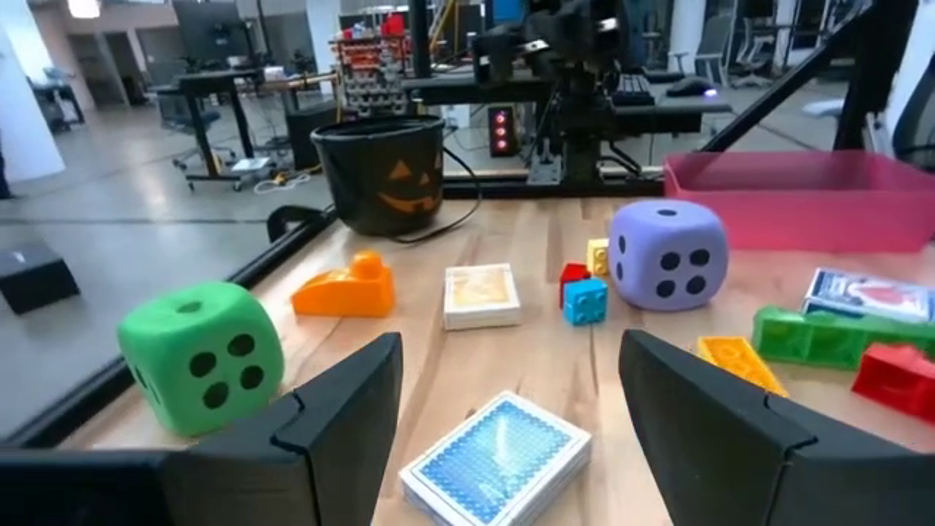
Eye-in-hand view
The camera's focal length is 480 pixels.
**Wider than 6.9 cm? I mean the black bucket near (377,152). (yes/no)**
yes

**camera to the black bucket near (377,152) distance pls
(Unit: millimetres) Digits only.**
554

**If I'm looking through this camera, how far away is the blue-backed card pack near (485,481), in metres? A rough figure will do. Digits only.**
0.24

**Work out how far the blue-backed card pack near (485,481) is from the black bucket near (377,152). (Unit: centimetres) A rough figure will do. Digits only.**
41

